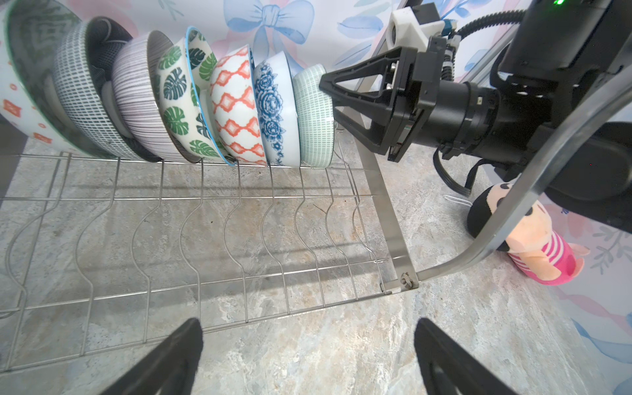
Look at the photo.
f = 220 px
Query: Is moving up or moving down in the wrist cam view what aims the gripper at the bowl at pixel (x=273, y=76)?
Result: Up.
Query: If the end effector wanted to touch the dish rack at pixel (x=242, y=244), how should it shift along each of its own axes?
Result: 3.1 inches left, 2.9 inches down, 6.2 inches forward.
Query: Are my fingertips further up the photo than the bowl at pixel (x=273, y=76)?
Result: No.
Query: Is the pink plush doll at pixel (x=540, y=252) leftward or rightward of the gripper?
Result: Right.
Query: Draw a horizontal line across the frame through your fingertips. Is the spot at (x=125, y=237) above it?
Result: Yes.
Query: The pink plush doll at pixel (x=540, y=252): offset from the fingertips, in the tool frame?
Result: 14.1 inches right, 5.1 inches down, 8.1 inches forward.
